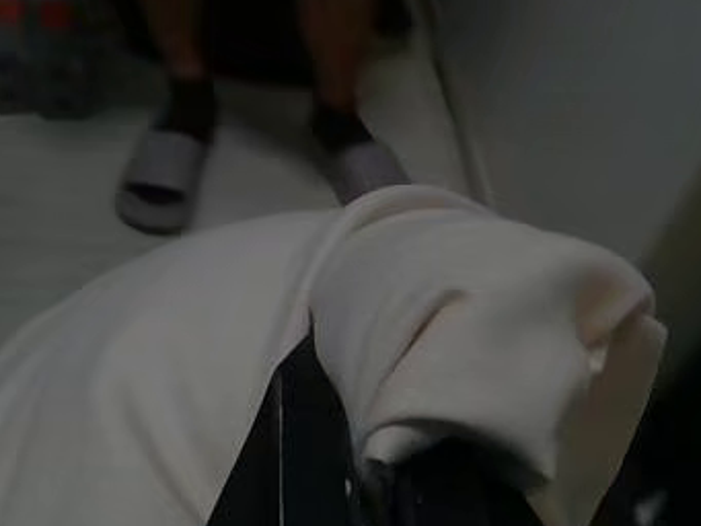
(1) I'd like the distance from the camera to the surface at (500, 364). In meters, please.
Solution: 0.075
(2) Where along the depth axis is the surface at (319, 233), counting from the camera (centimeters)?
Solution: 13.0
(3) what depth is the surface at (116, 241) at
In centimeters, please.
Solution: 110.2
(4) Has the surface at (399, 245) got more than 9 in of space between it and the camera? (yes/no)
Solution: no
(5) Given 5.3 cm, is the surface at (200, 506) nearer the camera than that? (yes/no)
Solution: no
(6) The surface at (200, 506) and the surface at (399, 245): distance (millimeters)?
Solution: 44
